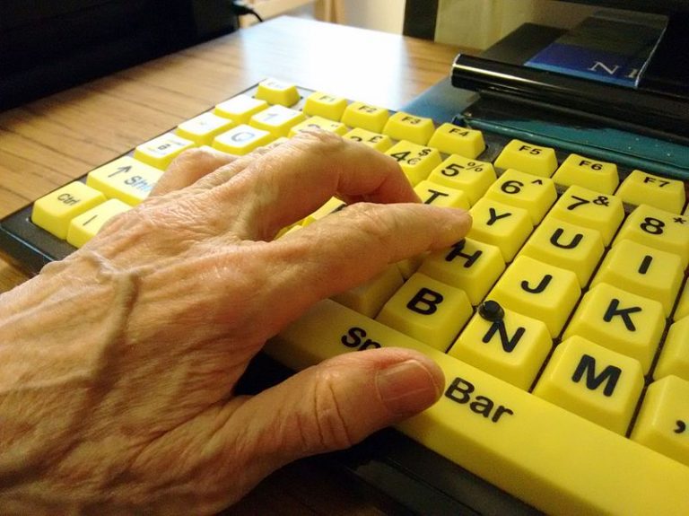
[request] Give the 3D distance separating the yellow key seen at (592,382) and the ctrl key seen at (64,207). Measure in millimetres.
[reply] 136
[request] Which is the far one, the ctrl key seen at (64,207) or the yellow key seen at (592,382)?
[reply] ctrl key
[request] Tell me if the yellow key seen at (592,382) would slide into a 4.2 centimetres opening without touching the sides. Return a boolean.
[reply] true
